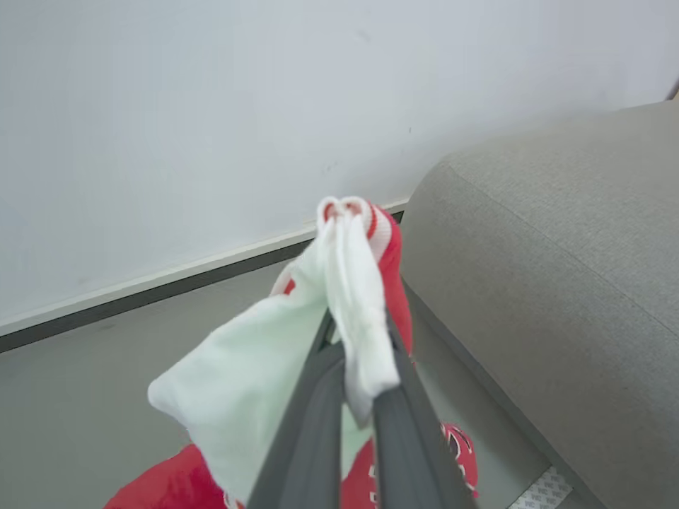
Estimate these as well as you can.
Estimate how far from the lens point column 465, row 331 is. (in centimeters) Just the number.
53.3
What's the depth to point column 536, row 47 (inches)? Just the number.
31.2
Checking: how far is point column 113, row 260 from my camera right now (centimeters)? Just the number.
61.1
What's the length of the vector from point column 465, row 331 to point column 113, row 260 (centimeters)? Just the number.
61.0
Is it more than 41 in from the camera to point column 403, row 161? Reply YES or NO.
NO
